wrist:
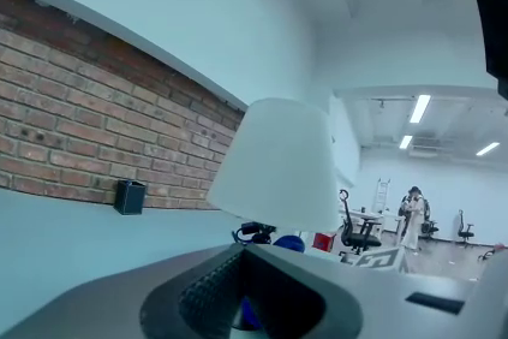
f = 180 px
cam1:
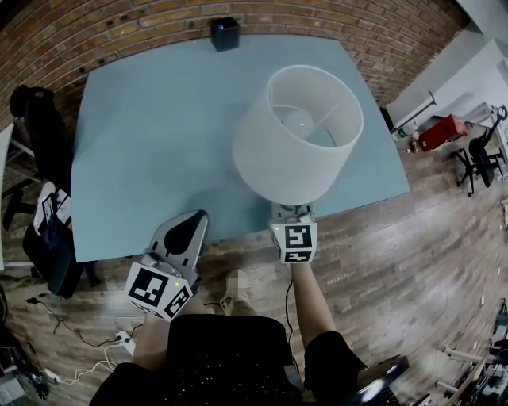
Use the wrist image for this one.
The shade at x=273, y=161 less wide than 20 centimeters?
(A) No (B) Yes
(B) Yes
